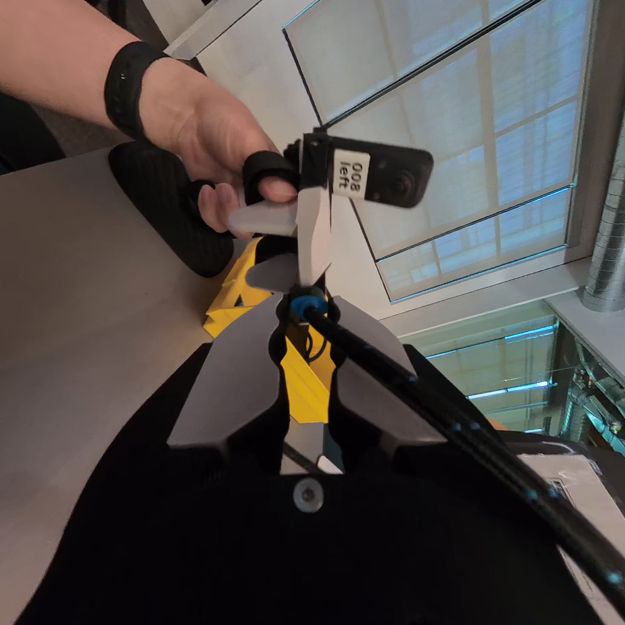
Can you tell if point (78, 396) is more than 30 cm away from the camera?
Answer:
no
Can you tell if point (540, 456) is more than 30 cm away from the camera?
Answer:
yes
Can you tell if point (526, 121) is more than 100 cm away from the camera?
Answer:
yes
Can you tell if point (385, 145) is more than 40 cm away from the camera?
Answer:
no
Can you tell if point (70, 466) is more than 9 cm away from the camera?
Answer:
yes
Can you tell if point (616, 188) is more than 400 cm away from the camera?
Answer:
no
